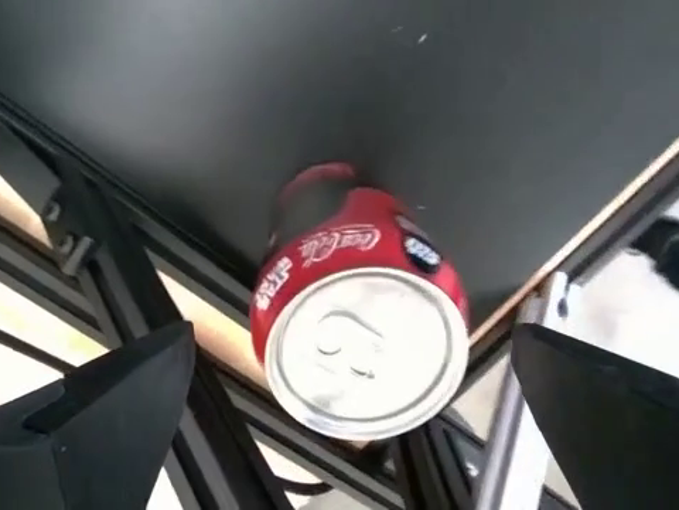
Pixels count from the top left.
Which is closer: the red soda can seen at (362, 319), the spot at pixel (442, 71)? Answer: the red soda can seen at (362, 319)
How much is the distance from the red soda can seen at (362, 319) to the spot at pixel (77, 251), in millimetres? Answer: 120 millimetres
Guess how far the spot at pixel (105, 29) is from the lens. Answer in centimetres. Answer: 20.6 centimetres
